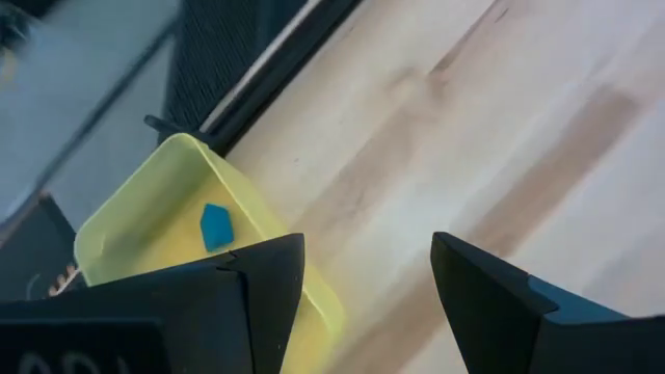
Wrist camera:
remaining end effector advance to the yellow bin seen at column 166, row 224?
18.0 centimetres forward.
